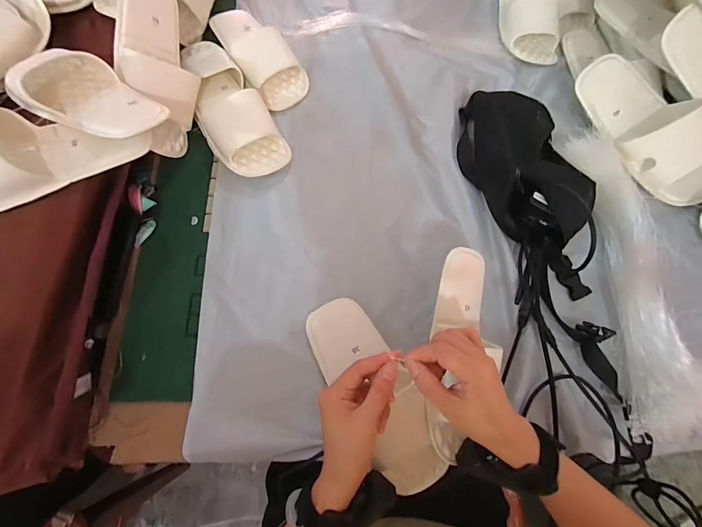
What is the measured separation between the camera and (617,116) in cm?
53.8

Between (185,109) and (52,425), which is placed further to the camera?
(185,109)

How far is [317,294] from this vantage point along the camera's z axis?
0.45m

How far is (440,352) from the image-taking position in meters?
0.29

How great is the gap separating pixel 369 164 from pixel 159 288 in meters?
0.36

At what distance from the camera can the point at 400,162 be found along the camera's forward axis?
523 millimetres

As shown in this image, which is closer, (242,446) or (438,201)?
(242,446)

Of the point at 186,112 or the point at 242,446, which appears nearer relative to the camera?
the point at 242,446

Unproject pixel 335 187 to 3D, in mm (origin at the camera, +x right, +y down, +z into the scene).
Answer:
(-24, -116, 501)

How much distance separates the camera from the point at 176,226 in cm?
48.1

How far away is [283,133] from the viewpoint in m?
0.53

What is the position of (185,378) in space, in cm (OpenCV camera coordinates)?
(-20.7, 14.4, 40.9)

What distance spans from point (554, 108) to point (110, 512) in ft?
3.88

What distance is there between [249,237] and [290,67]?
32.1cm

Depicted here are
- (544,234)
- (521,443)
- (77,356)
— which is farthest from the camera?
(544,234)

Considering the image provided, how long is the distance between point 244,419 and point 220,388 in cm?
4.8

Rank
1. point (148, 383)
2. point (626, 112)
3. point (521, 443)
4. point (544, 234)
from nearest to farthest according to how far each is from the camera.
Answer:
point (521, 443)
point (148, 383)
point (544, 234)
point (626, 112)

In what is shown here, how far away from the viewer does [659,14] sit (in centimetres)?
57.2

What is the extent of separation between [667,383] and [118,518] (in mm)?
1027

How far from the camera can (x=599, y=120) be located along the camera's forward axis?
1.806 ft

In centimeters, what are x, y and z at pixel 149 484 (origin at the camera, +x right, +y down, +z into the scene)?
(-48.9, 53.6, 78.8)

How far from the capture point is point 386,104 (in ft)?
1.81

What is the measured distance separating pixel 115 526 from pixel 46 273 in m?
0.65
